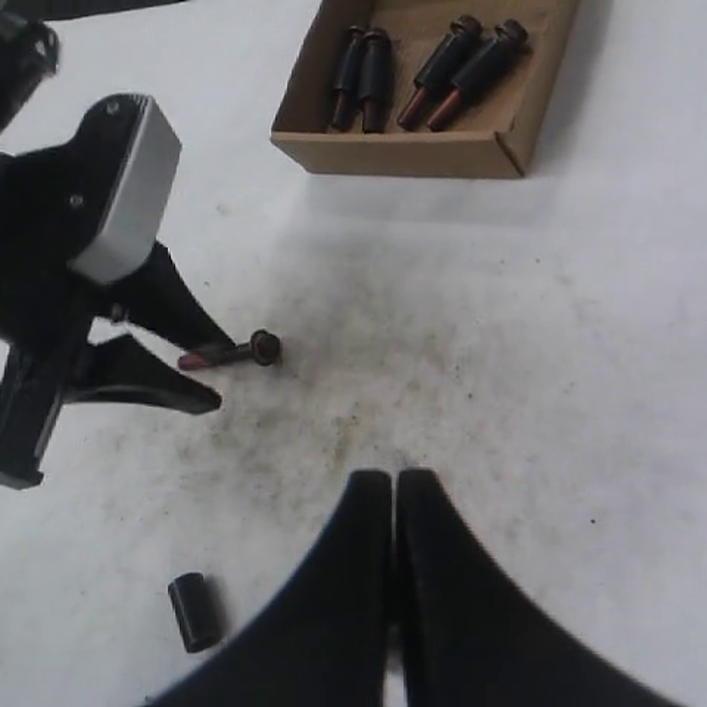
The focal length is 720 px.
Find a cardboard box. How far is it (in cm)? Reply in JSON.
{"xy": [407, 152], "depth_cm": 38.9}
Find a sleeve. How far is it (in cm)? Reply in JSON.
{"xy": [193, 610], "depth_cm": 35.7}
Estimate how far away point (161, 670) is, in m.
0.368
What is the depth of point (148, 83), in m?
0.589
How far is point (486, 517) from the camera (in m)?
0.321
